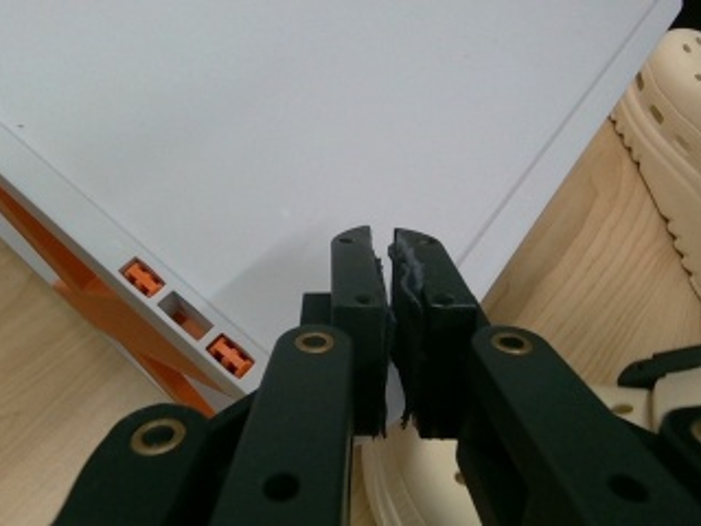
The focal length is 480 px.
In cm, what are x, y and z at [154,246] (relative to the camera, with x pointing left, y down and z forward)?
(4.6, -0.4, 10.9)

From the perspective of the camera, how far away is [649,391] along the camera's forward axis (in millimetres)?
213

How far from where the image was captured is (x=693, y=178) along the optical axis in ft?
1.160

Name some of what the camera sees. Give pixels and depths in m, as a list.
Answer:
- white plastic box lid [233,132]: 0.129 m

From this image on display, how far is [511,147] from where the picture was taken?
5.67 inches

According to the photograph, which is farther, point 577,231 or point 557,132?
point 577,231

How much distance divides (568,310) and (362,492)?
0.596ft

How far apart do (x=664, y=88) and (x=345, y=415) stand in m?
0.430

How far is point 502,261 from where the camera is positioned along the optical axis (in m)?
0.122

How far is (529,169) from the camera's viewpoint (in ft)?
0.462

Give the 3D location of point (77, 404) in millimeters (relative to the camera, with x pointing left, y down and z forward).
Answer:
(143, 74, 243)

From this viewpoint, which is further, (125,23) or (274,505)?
(125,23)

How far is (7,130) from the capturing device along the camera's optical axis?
0.378ft

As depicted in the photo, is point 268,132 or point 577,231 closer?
point 268,132

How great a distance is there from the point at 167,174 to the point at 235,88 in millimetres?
35

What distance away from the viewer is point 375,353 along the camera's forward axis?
0.082 meters

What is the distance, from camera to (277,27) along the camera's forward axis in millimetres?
151

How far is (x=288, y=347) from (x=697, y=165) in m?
0.392
